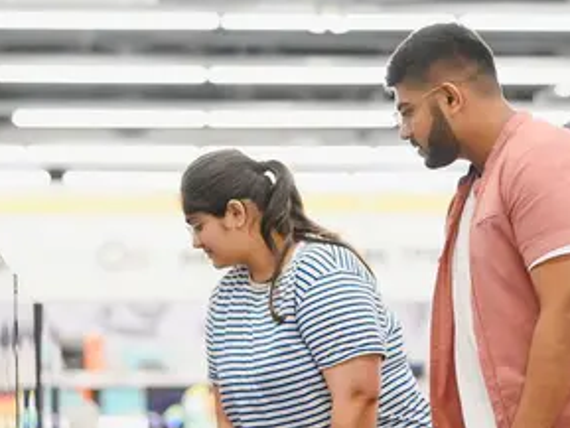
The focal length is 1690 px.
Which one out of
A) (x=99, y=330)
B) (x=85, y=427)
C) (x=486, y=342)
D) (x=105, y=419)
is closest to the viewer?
(x=486, y=342)

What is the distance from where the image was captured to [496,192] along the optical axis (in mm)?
2753

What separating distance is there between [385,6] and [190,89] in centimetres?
811

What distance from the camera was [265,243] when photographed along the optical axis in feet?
10.4

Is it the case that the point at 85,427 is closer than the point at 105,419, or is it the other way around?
the point at 85,427

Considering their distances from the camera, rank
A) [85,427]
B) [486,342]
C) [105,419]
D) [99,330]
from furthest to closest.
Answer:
[99,330] > [105,419] > [85,427] > [486,342]

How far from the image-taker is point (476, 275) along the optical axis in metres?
2.79

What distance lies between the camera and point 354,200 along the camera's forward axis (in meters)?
16.6

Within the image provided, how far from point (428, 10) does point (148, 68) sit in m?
2.52

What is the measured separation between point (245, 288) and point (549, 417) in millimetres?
807

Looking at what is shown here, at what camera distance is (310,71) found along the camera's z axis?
1251 cm

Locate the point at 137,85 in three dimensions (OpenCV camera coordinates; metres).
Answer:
(-1.61, -1.39, 18.44)

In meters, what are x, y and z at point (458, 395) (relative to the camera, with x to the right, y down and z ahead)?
(0.30, 0.31, 2.94)

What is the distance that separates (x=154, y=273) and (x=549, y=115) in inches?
159

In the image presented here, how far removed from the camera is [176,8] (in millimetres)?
10400

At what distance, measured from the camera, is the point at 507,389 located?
2.71m

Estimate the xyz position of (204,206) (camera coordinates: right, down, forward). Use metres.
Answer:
(-0.15, -0.01, 3.19)

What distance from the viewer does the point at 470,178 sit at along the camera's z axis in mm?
3010

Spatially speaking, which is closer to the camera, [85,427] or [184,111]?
[85,427]

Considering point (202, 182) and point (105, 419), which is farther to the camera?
point (105, 419)

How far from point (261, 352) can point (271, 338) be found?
0.10 feet

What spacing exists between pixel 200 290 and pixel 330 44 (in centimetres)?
429

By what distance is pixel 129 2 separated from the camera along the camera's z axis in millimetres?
10411
